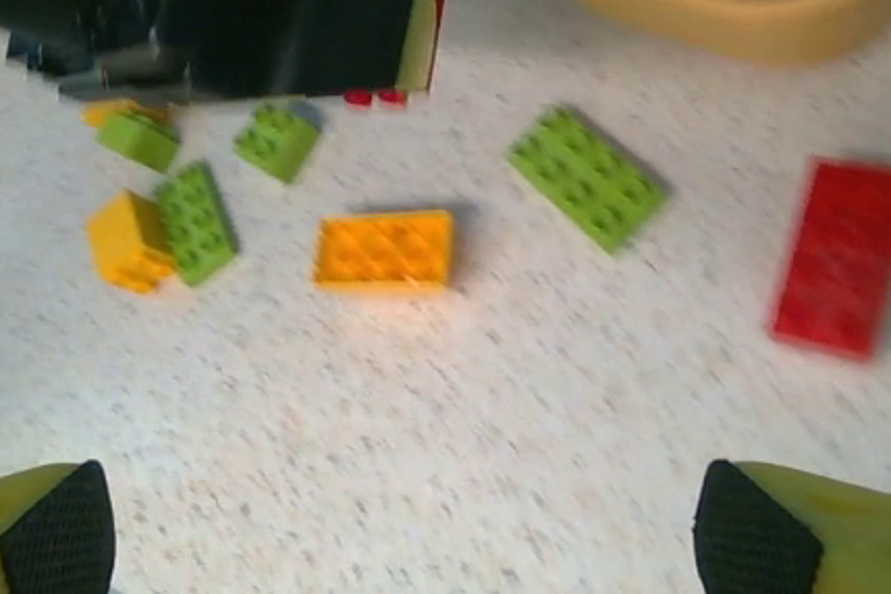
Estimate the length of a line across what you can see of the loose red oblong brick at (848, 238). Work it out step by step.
Real span ≈ 6.5 cm
Edges: (818, 349), (870, 161)
Apparent span = √((870 - 818)² + (349 - 161)²) = 195 px
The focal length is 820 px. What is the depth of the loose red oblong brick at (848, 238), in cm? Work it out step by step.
Distance from the camera = focal length × real span / apparent span = 820 × 6.5 / 195 = 27.3 cm
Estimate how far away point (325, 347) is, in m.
0.367
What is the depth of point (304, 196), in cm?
40.4
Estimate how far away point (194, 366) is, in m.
0.399
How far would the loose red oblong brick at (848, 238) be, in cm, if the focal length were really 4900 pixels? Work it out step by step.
Distance from the camera = focal length × real span / apparent span = 4900 × 6.5 / 195 = 163.3 cm
